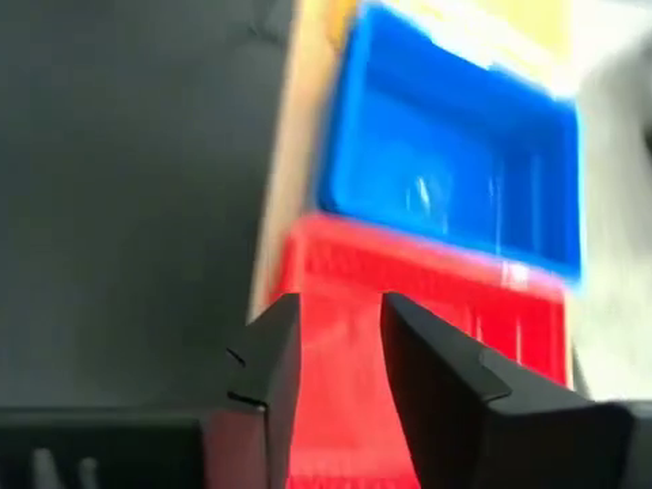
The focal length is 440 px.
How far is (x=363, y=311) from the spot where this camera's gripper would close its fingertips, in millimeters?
125

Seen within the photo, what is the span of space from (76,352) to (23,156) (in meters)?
0.15

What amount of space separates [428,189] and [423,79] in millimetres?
66

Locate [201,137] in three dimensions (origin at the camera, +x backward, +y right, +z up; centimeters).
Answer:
(-39.3, -11.2, 9.6)

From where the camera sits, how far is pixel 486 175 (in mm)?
303

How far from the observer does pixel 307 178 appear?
0.837ft

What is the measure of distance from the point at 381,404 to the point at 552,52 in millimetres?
253

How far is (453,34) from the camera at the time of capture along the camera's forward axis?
256 mm

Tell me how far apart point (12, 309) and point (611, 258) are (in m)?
0.68

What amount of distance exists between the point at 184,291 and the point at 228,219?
0.07m

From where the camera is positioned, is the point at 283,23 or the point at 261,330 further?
the point at 283,23

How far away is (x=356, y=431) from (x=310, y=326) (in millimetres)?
57

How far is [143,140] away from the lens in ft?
1.22

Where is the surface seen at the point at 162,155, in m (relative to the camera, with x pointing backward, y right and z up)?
(-0.375, -0.141, 0.077)

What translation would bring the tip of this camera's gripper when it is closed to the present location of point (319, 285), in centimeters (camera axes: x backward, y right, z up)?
(-11.1, -1.0, -0.2)

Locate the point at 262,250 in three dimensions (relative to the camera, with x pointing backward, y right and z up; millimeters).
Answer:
(-253, -36, -3)

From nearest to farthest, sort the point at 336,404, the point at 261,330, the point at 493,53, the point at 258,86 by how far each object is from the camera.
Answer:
the point at 261,330 → the point at 336,404 → the point at 493,53 → the point at 258,86

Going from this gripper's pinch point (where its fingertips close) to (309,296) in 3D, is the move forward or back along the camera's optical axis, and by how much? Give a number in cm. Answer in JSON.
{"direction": "forward", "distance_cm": 10.8}

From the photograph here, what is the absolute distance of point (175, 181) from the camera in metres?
0.38

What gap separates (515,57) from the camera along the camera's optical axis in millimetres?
281

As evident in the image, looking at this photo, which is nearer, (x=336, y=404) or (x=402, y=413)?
(x=402, y=413)

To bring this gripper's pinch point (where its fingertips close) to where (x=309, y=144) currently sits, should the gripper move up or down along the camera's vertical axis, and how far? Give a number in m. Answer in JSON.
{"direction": "up", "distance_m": 0.078}

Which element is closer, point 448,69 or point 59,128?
point 448,69

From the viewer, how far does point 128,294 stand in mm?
344

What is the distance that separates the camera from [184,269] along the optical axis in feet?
1.20

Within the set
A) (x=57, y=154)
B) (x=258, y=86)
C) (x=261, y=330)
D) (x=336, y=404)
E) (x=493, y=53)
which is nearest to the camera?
(x=261, y=330)

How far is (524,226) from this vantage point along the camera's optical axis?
0.29 m
